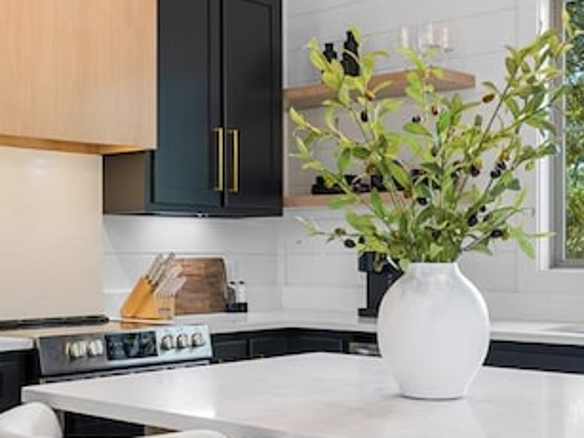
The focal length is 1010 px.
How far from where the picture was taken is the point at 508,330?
3655mm

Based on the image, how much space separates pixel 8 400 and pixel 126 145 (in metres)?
1.21

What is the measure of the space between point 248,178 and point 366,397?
2687 millimetres

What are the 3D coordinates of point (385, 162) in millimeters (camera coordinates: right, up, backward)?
(178, 106, -1938)

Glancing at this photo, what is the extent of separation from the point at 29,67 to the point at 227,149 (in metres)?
1.11

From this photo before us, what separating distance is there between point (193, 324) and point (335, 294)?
124cm

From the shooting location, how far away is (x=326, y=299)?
16.4 ft

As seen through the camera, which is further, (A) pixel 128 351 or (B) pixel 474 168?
(A) pixel 128 351

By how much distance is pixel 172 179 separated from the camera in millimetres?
4266

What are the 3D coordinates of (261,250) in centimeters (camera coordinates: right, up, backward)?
(-15, -16, -512)

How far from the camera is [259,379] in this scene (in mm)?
2252

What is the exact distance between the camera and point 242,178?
4576 millimetres

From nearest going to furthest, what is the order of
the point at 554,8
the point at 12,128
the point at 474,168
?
1. the point at 474,168
2. the point at 12,128
3. the point at 554,8

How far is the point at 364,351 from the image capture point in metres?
4.10

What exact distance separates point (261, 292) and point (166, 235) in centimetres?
69

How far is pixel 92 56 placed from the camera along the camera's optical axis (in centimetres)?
387

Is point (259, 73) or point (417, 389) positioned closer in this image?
point (417, 389)

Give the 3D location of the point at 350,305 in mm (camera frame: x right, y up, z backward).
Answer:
(287, -422, -4905)

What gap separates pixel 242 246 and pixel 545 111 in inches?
126

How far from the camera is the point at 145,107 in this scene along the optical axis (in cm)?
407

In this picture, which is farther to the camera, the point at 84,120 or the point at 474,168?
the point at 84,120

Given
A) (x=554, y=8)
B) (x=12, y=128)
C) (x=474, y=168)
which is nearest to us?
(x=474, y=168)

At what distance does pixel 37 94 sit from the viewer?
367cm
